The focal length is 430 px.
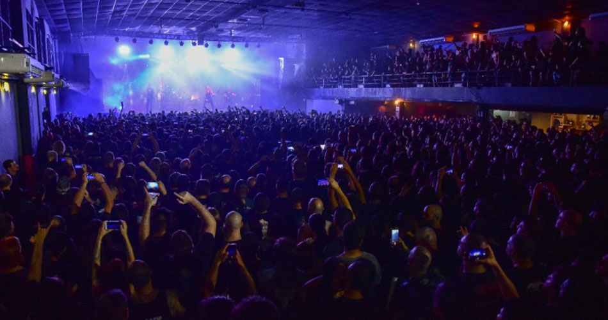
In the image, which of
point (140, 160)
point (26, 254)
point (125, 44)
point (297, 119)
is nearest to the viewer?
point (26, 254)

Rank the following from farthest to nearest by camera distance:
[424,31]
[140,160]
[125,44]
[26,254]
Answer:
[125,44] → [424,31] → [140,160] → [26,254]

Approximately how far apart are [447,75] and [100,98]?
21.8 metres

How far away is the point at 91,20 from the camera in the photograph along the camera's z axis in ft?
73.0

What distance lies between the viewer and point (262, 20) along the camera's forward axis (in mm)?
24234

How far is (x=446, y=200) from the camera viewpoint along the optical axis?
4.77 metres

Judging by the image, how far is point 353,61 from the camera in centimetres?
2964

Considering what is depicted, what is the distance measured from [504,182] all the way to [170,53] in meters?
37.6

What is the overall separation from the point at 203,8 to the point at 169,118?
6.24 meters

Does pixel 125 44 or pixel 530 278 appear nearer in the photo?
pixel 530 278

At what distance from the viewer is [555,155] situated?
8.41m

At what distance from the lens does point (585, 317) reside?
253cm

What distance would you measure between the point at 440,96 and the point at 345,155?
10889 millimetres

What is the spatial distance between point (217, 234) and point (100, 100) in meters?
27.3

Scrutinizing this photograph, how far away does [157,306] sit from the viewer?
2992 mm

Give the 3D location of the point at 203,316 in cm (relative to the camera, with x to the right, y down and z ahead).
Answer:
(-52, 81, 223)

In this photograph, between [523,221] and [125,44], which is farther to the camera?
[125,44]

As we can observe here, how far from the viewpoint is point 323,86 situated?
1115 inches

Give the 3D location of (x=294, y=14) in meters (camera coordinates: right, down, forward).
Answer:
(-0.48, -7.49, 22.17)

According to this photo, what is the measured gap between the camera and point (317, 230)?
13.3 ft

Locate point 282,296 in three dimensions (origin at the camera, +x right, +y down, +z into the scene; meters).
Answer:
(-0.15, 0.97, 3.05)

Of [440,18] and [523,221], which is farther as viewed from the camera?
[440,18]

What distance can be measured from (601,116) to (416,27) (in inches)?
479
